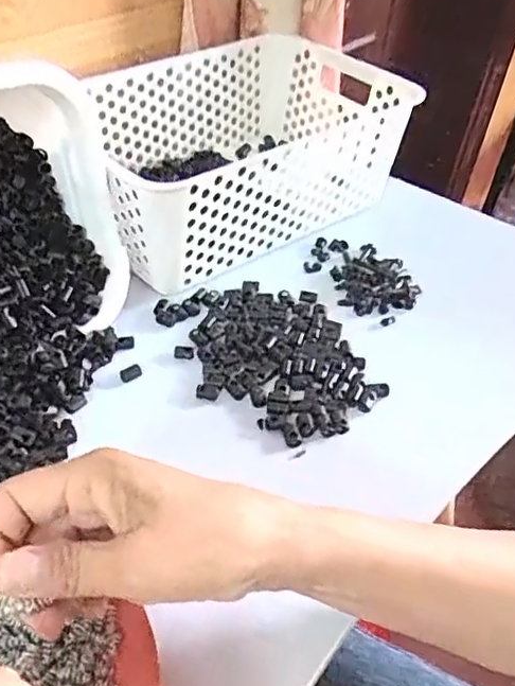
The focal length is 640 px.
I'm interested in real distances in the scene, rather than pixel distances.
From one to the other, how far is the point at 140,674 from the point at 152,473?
0.103 m

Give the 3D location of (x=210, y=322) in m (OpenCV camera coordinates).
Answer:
(-0.037, -0.016, 0.499)

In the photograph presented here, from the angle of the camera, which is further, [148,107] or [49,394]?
[148,107]

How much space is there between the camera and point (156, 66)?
589 mm

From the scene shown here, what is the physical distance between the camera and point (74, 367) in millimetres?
436

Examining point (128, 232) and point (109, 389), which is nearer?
point (109, 389)

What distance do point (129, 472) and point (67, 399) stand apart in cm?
17.9

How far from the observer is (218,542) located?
0.256 meters

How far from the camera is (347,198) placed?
60.5cm

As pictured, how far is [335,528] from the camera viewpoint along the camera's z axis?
28.4cm

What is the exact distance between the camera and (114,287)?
1.548 ft

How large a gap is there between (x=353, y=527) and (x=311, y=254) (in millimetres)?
335

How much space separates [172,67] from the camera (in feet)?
1.987

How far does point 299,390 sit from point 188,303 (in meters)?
0.123

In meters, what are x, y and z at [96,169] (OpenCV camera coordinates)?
(-0.113, -0.122, 0.441)

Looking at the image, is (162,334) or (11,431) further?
(162,334)

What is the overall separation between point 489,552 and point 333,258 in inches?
12.39

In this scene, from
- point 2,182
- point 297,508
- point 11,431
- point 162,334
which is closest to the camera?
point 297,508

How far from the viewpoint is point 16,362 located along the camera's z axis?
0.416m

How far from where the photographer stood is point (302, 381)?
0.459m

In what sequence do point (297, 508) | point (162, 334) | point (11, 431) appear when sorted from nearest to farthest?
point (297, 508) < point (11, 431) < point (162, 334)

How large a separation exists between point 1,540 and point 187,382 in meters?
0.212

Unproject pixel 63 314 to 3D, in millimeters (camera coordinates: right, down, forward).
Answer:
(-139, -20, 448)
